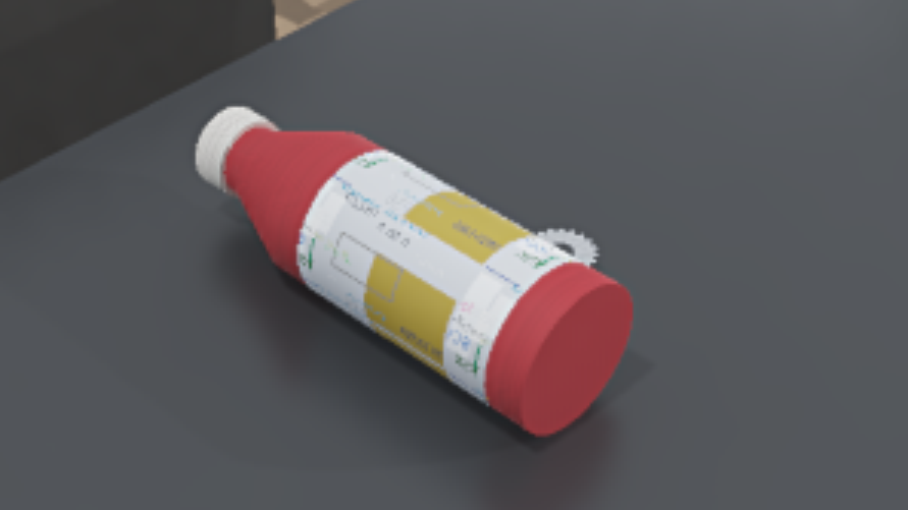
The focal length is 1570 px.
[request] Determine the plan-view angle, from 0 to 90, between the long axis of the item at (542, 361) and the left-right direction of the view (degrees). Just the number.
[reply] 43
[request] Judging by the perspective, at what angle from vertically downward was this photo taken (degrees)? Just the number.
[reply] 51
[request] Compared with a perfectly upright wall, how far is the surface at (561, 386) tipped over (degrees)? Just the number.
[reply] 0
